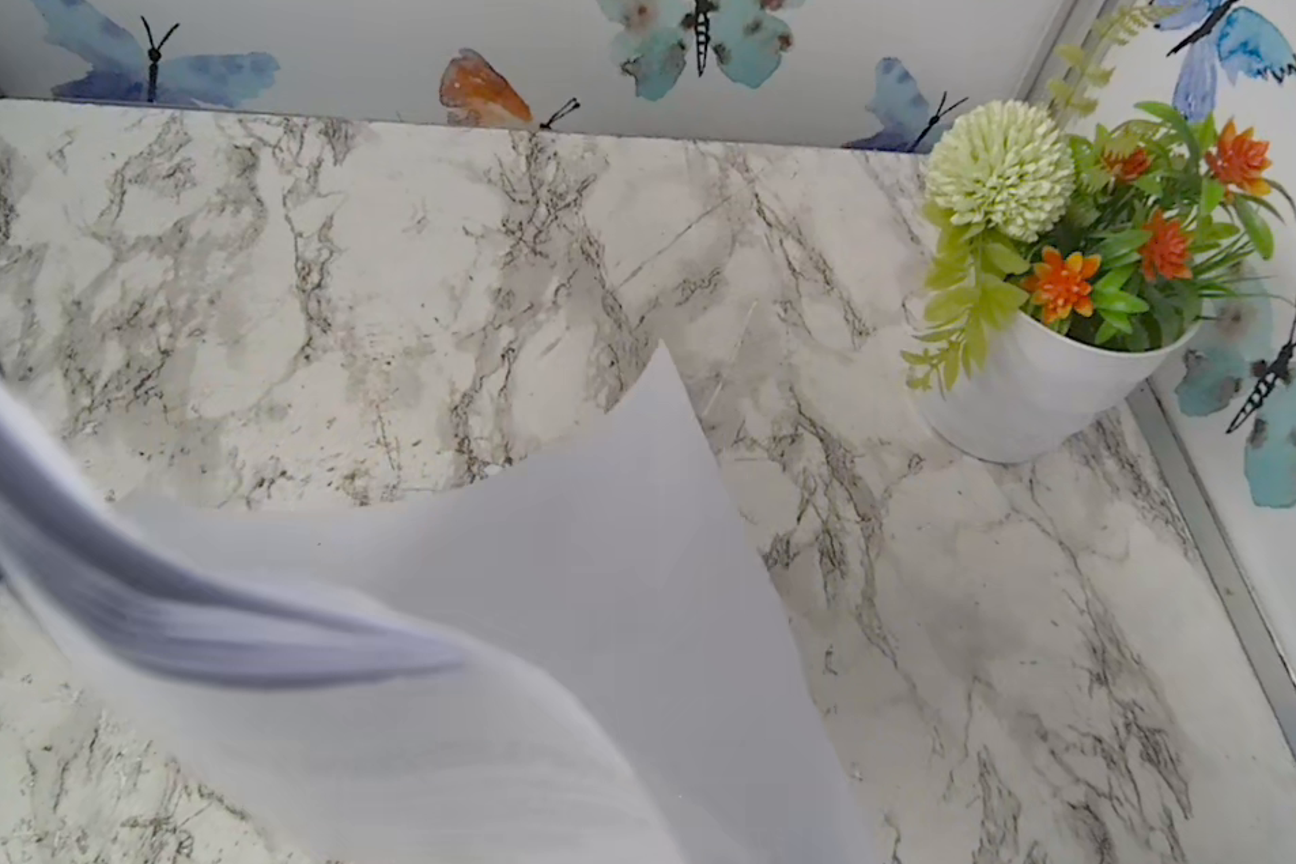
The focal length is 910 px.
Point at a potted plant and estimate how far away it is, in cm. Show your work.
Pixel: (1104, 234)
Opposite edges: (930, 266), (1224, 297)
Apparent span = sqrt((1224 - 930)^2 + (297 - 266)^2) = 296 px
Physical span ≈ 12.9 cm
Distance = focal length * physical span / apparent span = 910 * 12.9 / 296 = 39.7 cm
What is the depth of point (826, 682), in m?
0.42
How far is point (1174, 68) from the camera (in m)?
0.57
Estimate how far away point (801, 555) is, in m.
0.46
